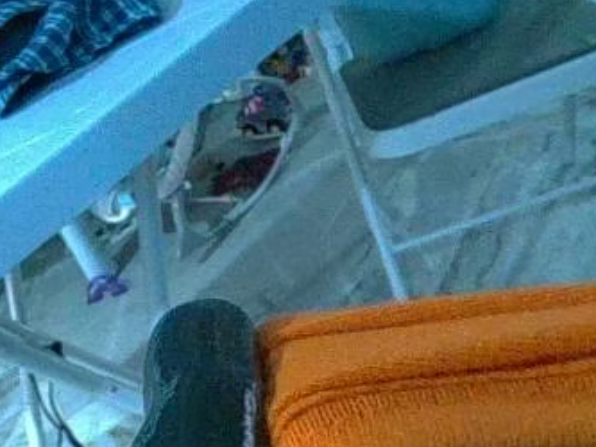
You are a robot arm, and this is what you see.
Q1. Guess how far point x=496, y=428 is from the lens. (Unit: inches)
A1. 2.5

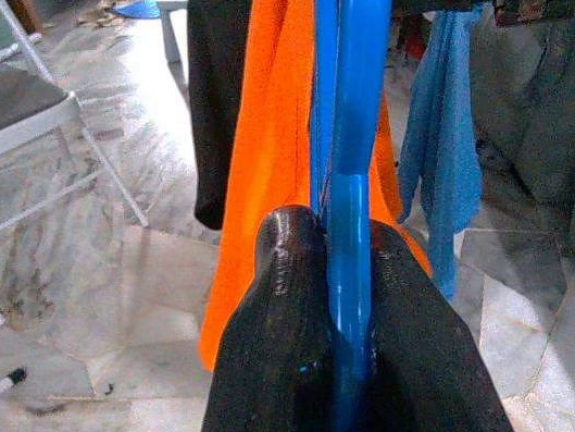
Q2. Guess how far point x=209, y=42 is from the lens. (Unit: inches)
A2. 22.1

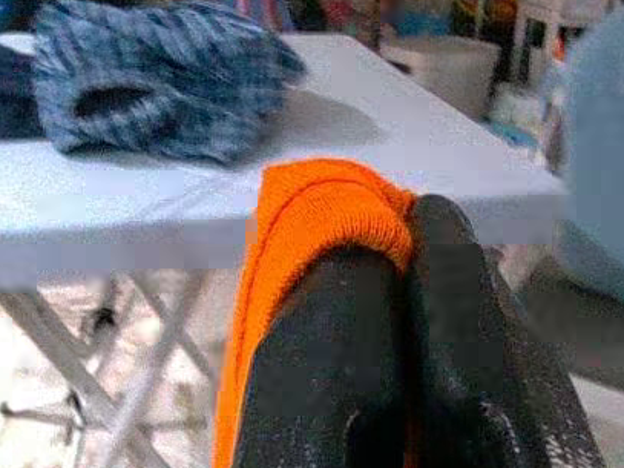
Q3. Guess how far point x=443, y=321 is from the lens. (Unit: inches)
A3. 2.5

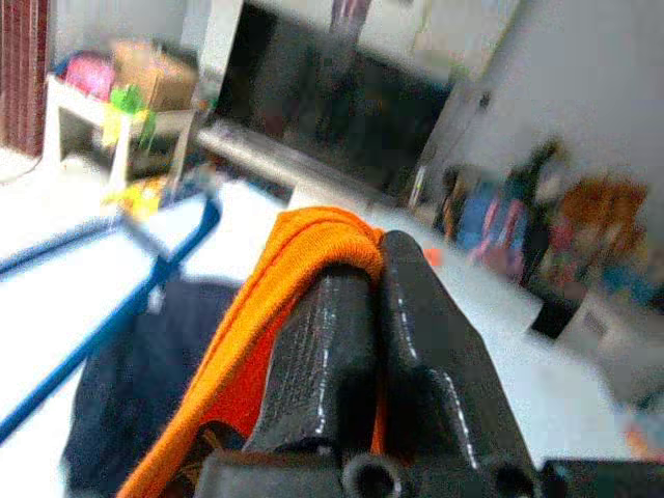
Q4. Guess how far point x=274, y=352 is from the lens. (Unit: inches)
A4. 2.6

